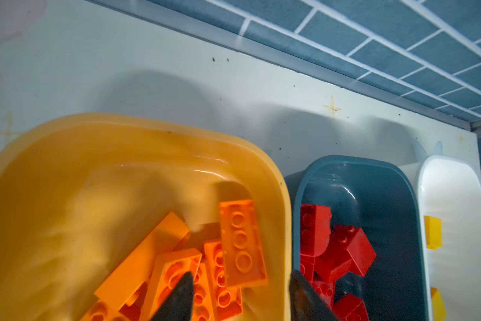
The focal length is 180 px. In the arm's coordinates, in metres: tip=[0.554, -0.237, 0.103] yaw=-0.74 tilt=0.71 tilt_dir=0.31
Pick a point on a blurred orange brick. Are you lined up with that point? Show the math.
Blurred orange brick: pixel (242, 243)
Spot straight below the gripper: (207, 245)
Gap right in the image ≈ 0.024 m
Gap up in the image ≈ 0.004 m
Image right, in the arm's axes = (cos(yaw), sin(yaw)) = (cos(-0.74), sin(-0.74)) = (0.738, -0.674)
Image up, in the arm's axes = (-sin(yaw), cos(yaw)) = (0.674, 0.738)
Move = gap right × image right + gap up × image up = 0.024 × (0.738, -0.674) + 0.004 × (0.674, 0.738) = (0.020, -0.013) m
Goal = tip + move = (0.554, -0.237) + (0.020, -0.013) = (0.574, -0.250) m
Distance to move = √(0.020² + (-0.013)²) = 0.024 m
Lined up (within 0.02 m)? 0.024 ≥ 0.02, so no
